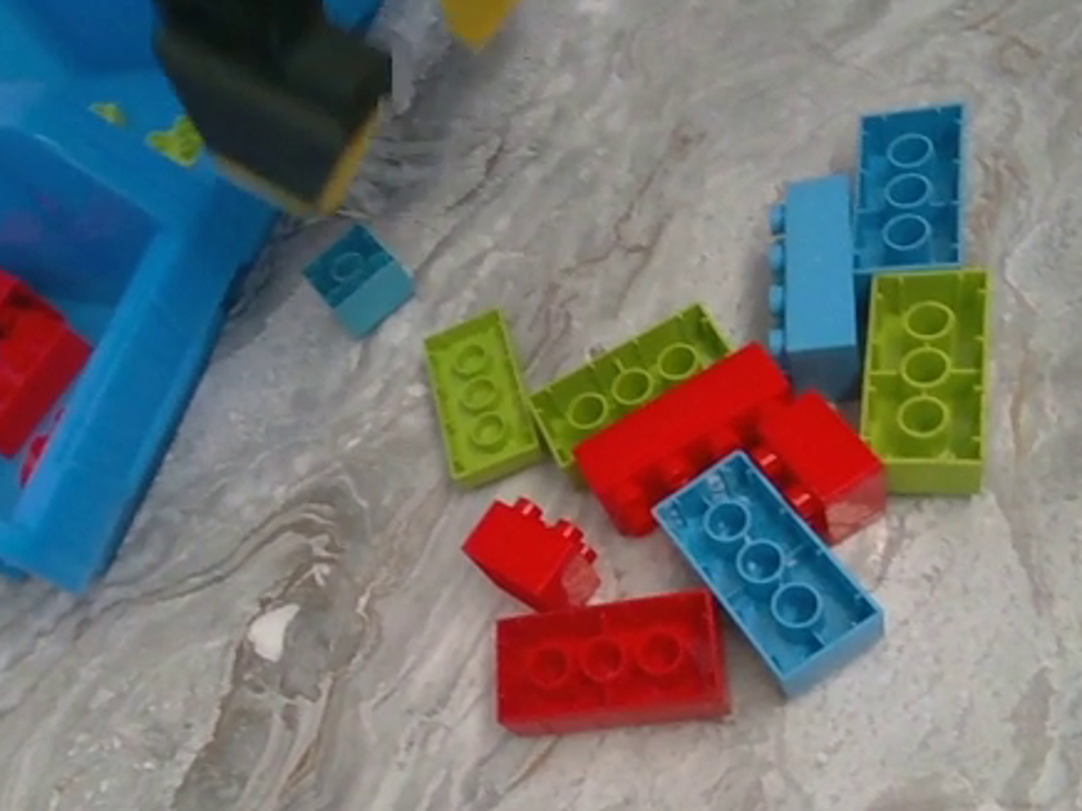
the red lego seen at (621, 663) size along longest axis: 6.5 centimetres
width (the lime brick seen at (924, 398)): 3.2 centimetres
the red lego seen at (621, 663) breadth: 3.4 centimetres
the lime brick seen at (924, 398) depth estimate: 26.9 centimetres
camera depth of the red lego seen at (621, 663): 27.2 centimetres
